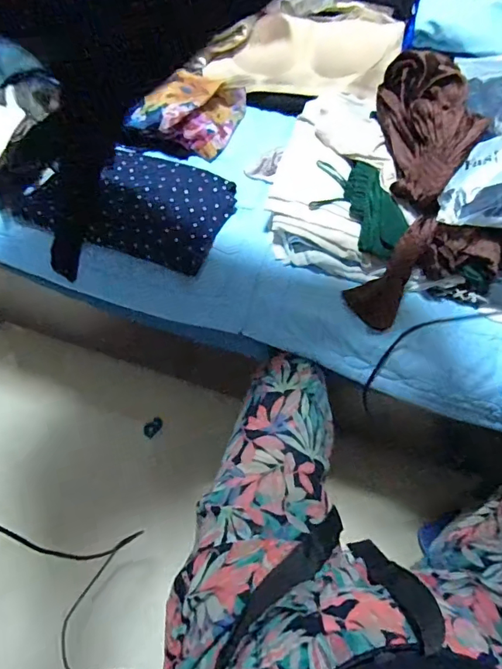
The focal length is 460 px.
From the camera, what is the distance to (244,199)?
70.3 centimetres

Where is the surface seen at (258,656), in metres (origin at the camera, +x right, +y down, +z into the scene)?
(0.006, 0.260, 0.382)

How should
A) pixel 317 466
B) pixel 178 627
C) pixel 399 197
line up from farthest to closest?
pixel 399 197
pixel 317 466
pixel 178 627

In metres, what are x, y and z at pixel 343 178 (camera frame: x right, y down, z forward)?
(0.136, -0.229, 0.657)

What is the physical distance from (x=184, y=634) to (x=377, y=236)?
1.672 feet

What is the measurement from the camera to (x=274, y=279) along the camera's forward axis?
64.9 centimetres

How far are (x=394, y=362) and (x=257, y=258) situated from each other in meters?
0.24

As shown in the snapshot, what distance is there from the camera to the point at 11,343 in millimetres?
1130

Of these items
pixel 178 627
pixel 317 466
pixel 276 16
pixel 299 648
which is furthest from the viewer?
pixel 276 16

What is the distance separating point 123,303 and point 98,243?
93 mm

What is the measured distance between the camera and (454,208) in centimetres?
55.1

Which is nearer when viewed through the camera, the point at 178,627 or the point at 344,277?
the point at 178,627

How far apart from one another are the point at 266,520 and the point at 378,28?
29.65 inches

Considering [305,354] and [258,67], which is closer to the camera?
[305,354]

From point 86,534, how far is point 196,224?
0.84m

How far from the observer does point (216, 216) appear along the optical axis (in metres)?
0.66

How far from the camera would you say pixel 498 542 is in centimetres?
54.5

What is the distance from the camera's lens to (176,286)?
0.66 m

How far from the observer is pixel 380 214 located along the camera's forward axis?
613 mm

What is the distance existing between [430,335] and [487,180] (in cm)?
20.5

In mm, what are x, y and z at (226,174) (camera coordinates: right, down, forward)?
(-40, -259, 726)

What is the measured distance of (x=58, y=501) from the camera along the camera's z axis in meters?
1.12

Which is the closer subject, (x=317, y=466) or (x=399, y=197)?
(x=317, y=466)
